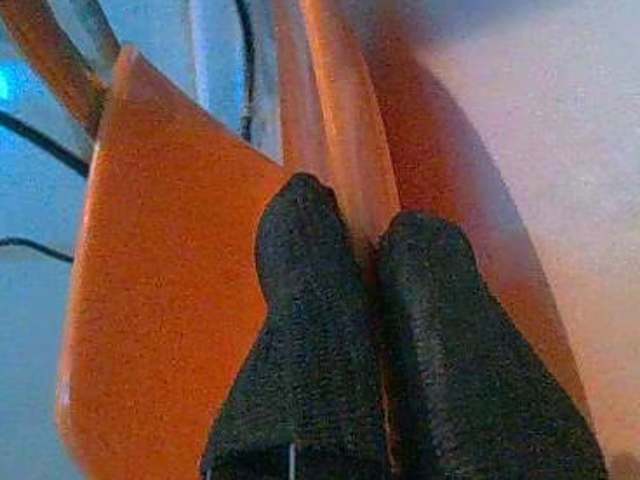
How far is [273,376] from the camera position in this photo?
67 millimetres

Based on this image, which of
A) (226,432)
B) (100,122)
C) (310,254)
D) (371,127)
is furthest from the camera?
(100,122)

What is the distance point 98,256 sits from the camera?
0.141m

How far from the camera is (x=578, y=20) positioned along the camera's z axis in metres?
0.087

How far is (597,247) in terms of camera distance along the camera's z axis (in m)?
0.081

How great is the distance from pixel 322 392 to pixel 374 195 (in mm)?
51

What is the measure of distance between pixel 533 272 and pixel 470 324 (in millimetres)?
24

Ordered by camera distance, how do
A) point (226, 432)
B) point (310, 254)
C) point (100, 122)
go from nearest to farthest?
point (226, 432), point (310, 254), point (100, 122)

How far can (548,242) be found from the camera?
0.090 m

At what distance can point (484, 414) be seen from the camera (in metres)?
0.064

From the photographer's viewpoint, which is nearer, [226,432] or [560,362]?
[226,432]

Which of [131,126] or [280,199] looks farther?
[131,126]

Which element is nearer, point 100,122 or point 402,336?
point 402,336

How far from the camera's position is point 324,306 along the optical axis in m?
0.075

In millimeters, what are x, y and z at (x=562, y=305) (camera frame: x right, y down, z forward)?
(29, 8, 87)

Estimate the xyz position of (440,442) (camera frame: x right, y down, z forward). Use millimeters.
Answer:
(10, 18, 63)

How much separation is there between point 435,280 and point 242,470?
0.031 m

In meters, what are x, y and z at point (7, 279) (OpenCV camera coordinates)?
(-0.183, 0.023, 0.411)

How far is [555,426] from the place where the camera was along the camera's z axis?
6.8 cm

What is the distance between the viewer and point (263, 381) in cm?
6.7

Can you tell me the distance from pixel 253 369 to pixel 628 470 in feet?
0.138

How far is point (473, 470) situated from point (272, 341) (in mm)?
22
